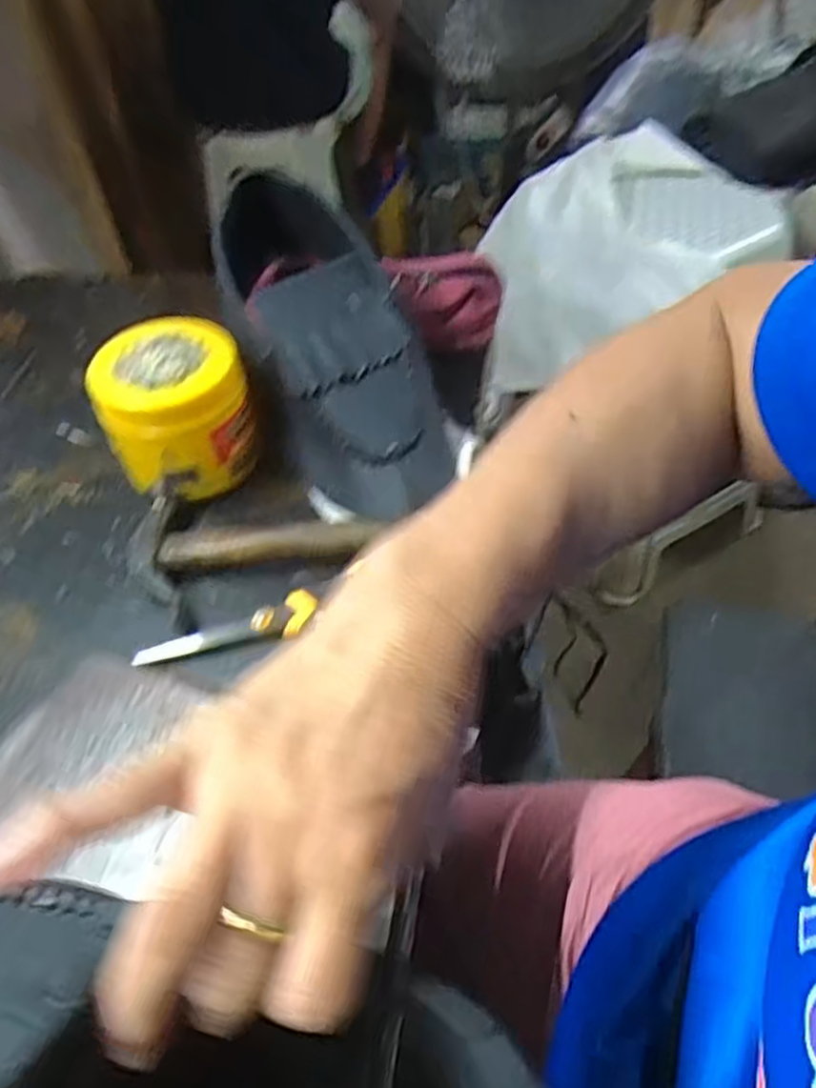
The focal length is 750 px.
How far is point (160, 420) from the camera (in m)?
0.476
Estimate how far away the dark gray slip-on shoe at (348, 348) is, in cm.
54.9
